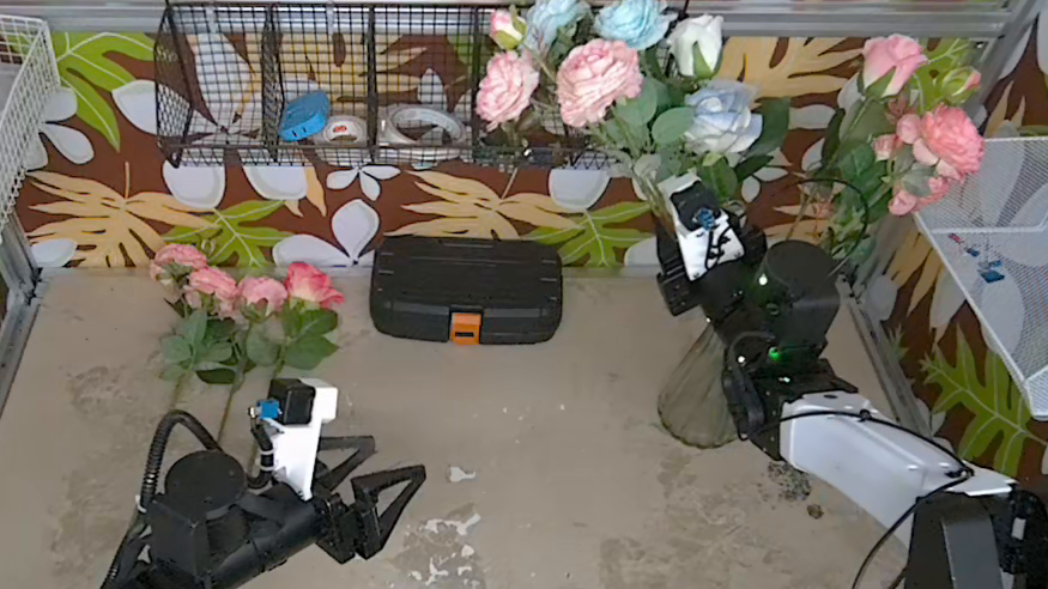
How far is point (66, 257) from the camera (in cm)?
125.9
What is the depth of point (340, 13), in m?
0.932
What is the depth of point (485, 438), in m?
1.065
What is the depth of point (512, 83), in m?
0.758
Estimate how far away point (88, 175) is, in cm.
114.6
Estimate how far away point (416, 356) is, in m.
1.133
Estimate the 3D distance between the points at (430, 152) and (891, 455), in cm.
52.1
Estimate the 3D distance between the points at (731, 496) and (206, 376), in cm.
65.1
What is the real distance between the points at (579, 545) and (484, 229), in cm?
47.4
